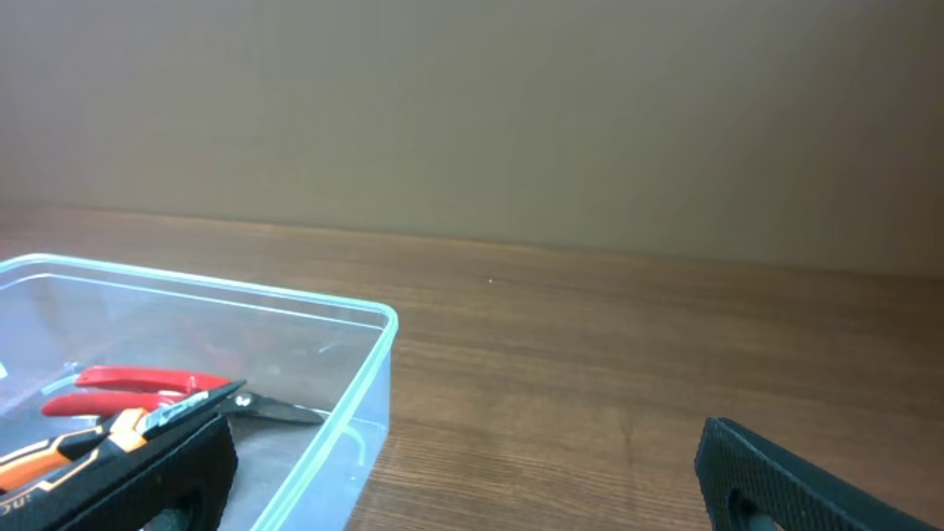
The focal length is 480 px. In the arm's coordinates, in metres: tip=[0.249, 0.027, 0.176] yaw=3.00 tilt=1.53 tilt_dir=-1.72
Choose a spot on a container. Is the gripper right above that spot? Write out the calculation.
Container: at (93, 311)
Where the gripper would land: below the picture
Offset right in the picture ≈ -0.289 m
Offset up in the picture ≈ 0.243 m
Picture right, in the arm's axes = (cos(yaw), sin(yaw)) = (cos(3.00), sin(3.00)) = (-0.990, 0.141)
Picture up, in the arm's axes = (-sin(yaw), cos(yaw)) = (-0.141, -0.990)
Move = offset right × picture right + offset up × picture up = -0.289 × (-0.990, 0.141) + 0.243 × (-0.141, -0.990) = (0.252, -0.281) m
Target = tip + move = (0.249, 0.027) + (0.252, -0.281) = (0.501, -0.254) m
Distance to move = √(0.252² + (-0.281)²) = 0.377 m
Lined up (within 0.02 m)? 0.377 ≥ 0.02, so no
